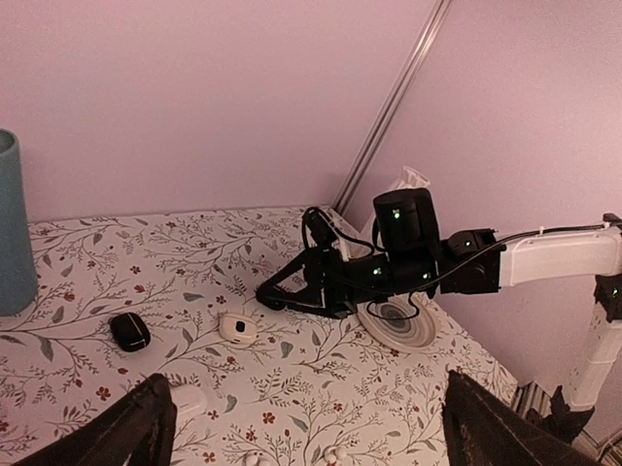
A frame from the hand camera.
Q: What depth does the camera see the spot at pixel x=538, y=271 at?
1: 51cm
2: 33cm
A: 2
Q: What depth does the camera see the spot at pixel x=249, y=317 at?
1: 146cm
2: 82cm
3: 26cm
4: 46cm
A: 4
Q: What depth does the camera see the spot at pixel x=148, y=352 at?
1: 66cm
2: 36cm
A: 2
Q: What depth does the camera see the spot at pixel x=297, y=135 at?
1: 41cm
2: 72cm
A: 2
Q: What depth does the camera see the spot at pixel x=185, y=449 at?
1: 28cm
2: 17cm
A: 1
